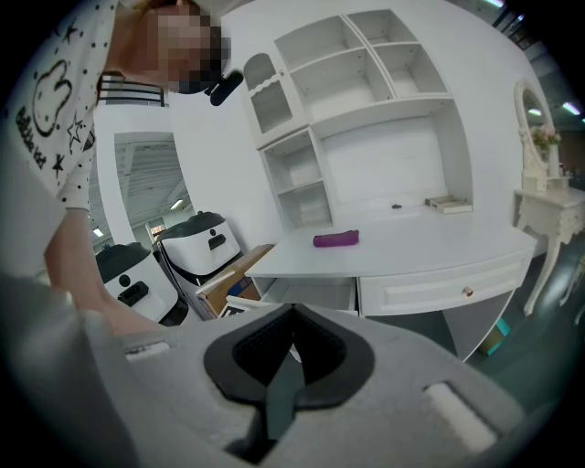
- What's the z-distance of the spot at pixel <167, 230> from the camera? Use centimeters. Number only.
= 76.5
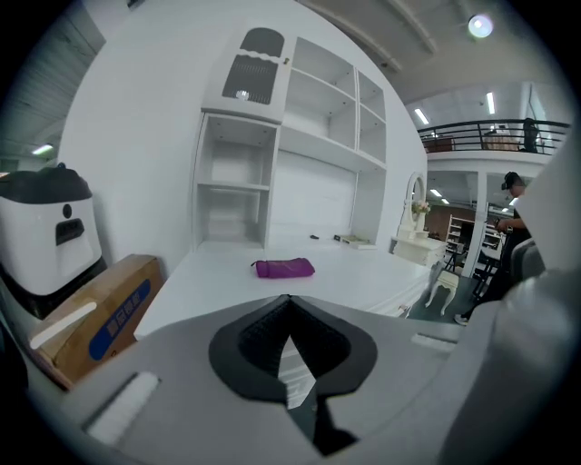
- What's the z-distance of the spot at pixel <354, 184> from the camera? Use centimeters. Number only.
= 92.5
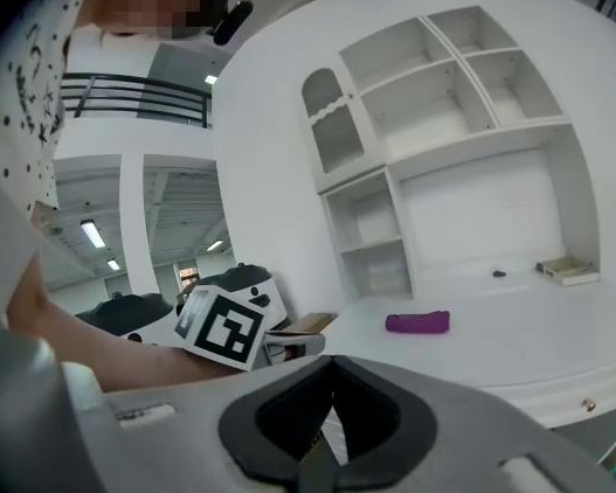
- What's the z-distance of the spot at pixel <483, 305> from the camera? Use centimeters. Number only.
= 33.4
